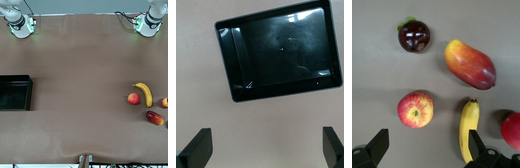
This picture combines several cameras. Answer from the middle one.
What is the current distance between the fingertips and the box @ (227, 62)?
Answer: ~16.6 inches
